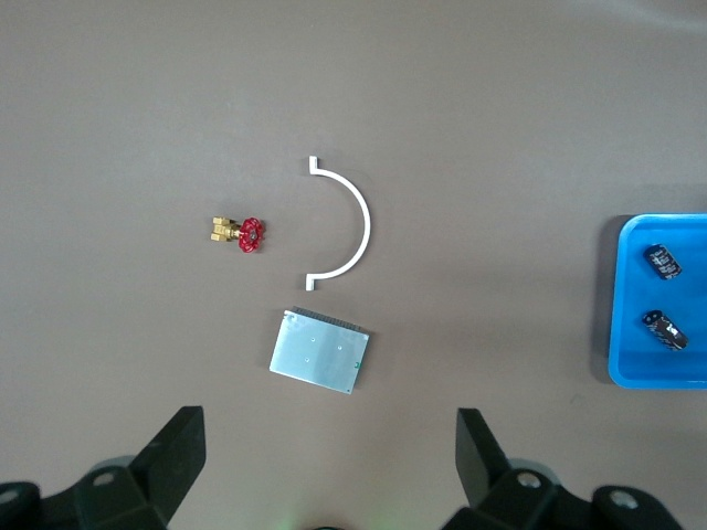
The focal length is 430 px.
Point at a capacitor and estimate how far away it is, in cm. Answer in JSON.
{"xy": [661, 326], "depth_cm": 62.9}
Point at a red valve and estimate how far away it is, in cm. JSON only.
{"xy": [251, 231], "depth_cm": 62.0}
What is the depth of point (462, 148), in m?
0.629
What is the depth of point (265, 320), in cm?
67.3
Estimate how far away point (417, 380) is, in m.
0.680
